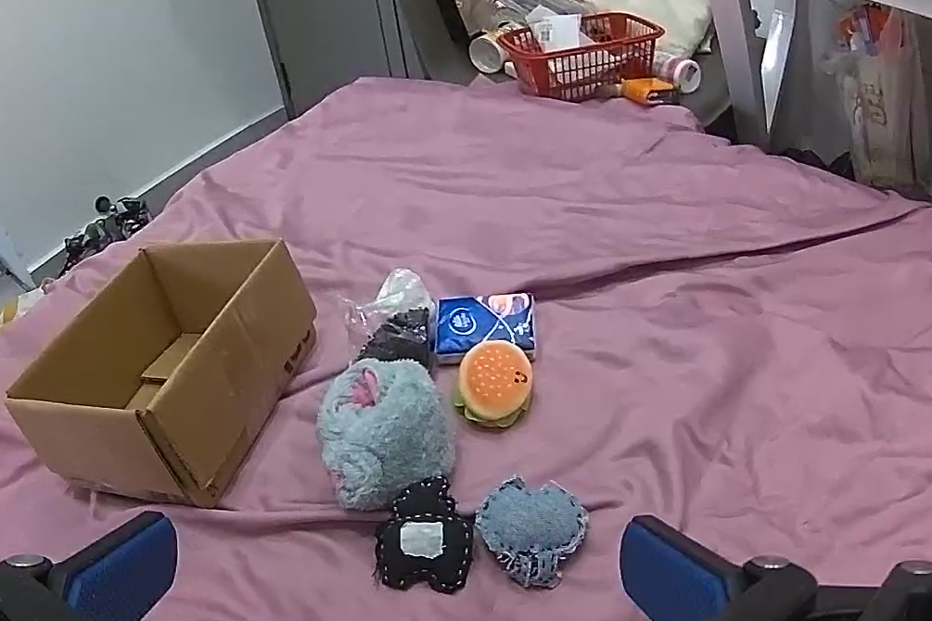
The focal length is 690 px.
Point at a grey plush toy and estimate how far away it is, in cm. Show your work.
Position in the image: (384, 425)
Opposite edges: (322, 453), (444, 406)
Span in pixels = √((444 − 322)² + (453 − 406)²) = 131 px
True span ≈ 7.6 cm
Depth = focal length × true span ÷ span in pixels = 690 × 7.6 ÷ 131 = 40.0 cm
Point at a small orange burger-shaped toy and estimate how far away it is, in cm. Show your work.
Position in the image: (492, 391)
Opposite edges: (487, 425), (502, 340)
Span in pixels = √((502 − 487)² + (425 − 340)²) = 86 px
True span ≈ 5.8 cm
Depth = focal length × true span ÷ span in pixels = 690 × 5.8 ÷ 86 = 46.5 cm
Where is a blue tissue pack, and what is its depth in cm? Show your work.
Position in the image: (503, 316)
Opposite edges: (434, 332), (533, 325)
Span in pixels = √((533 − 434)² + (332 − 325)²) = 99 px
True span ≈ 7.0 cm
Depth = focal length × true span ÷ span in pixels = 690 × 7.0 ÷ 99 = 48.8 cm
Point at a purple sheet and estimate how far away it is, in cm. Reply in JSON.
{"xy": [759, 366], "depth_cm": 43.9}
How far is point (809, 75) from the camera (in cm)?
92.5
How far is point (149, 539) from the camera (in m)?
0.114
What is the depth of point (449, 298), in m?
0.543
